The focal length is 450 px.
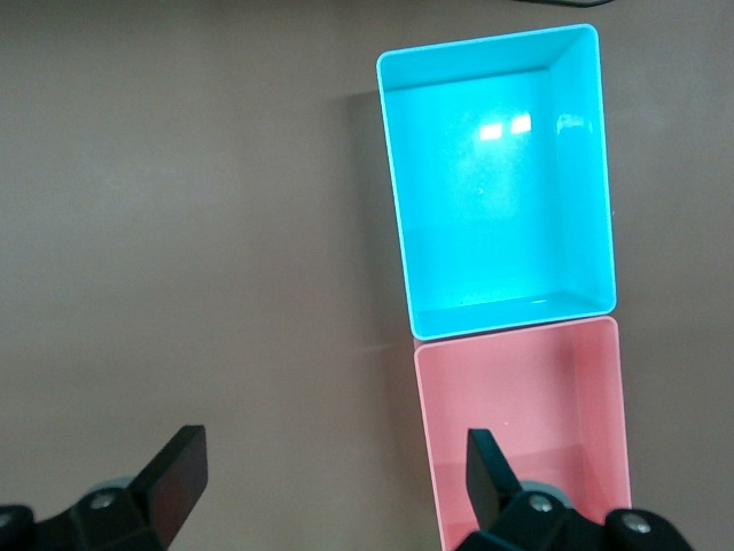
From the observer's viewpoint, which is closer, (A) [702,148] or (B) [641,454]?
(A) [702,148]

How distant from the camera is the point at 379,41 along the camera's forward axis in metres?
0.560

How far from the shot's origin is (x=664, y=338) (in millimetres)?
612

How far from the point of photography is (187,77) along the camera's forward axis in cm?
56.4

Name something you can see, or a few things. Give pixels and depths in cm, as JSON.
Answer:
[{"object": "pink bin", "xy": [516, 402], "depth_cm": 62.2}]

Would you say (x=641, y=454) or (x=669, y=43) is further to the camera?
(x=641, y=454)

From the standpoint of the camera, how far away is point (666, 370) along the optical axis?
2.027ft

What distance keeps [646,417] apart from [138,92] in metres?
0.820

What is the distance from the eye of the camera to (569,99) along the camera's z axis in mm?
531

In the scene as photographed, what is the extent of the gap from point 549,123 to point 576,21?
12.9cm

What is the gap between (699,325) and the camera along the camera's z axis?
61.0 centimetres

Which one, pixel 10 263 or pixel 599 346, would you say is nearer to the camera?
pixel 599 346

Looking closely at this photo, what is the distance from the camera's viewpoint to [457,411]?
623mm

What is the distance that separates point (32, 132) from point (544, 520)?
0.714m

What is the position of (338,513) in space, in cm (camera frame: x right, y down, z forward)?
(-4.5, 34.4, 64.2)

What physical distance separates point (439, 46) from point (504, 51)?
3.19 inches

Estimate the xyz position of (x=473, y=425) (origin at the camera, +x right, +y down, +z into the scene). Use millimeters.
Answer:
(146, 209, 626)

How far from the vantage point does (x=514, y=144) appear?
578 mm
